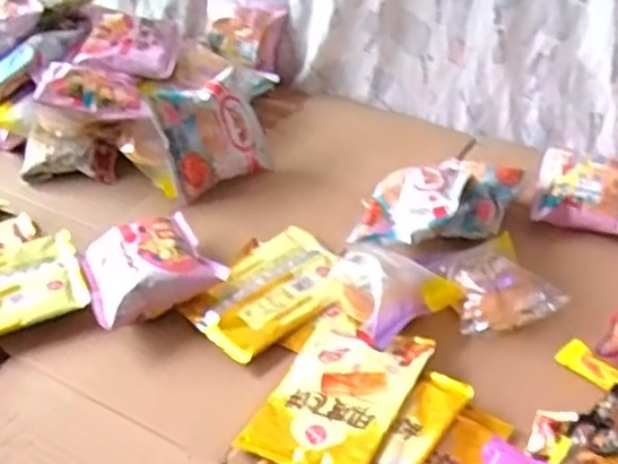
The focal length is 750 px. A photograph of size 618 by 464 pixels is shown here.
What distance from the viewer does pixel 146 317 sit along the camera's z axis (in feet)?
2.174

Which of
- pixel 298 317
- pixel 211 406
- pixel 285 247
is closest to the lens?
pixel 211 406

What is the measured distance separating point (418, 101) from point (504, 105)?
0.111m

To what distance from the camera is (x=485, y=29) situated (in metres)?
0.829

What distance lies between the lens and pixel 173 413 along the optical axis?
1.971 ft

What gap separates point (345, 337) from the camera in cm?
63.8

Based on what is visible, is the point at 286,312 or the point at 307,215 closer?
the point at 286,312

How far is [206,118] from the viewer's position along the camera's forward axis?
78.6 centimetres

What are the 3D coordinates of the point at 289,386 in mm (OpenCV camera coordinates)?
(-16, 125, 608)

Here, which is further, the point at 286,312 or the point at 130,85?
the point at 130,85

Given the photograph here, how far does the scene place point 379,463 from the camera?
0.538 meters

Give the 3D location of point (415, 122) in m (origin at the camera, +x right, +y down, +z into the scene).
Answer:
(0.138, -0.142, 0.978)

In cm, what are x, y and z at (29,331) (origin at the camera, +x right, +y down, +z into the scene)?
(-24.6, 8.7, 66.3)

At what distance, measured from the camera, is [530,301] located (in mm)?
652

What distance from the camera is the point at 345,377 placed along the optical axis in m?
0.605

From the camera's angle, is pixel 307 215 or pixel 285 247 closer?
pixel 285 247

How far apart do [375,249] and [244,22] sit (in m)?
0.435

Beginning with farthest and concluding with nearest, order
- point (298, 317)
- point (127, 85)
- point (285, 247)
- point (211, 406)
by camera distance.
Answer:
point (127, 85), point (285, 247), point (298, 317), point (211, 406)

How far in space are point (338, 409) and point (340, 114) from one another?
0.477 m

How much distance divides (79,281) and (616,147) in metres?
0.580

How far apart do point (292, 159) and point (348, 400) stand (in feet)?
1.210

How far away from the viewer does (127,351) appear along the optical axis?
645 mm

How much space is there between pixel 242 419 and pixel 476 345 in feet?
0.696
